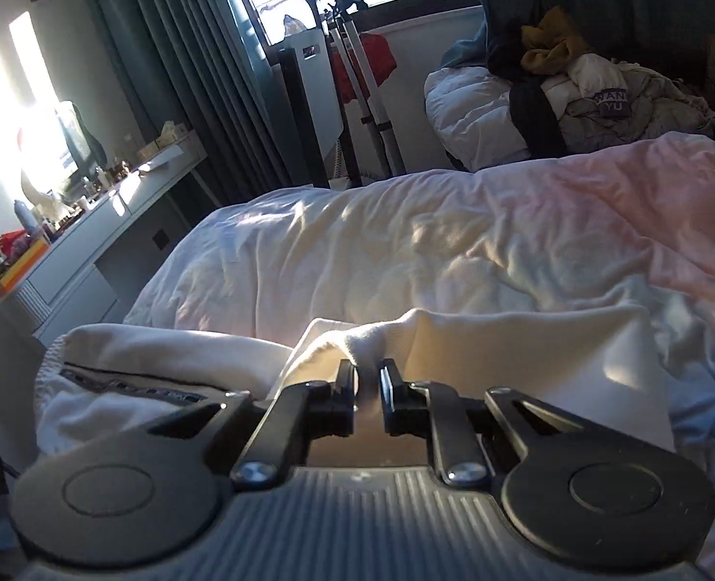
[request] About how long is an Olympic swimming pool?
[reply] An Olympic swimming pool is 50 metres long.
[request] Could you estimate how far the point near (357, 77) is from the camera?
[reply] About 116.5 cm from the camera.
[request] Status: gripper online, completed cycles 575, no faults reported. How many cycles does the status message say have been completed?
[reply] The status message reports 575 completed cycles.
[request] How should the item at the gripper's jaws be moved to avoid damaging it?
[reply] Lift it slowly, without tugging
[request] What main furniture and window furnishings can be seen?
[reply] Bed, dressing table, mirror, curtain
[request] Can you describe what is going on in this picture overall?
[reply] A dark two-jawed gripper is at a piece of white fabric on a rumpled, pastel-coloured bed. Behind it are a pile of bedding and clothes, a grey curtain by a window, and a white dressing table covered with small items. Sunlight falls across parts of the room.
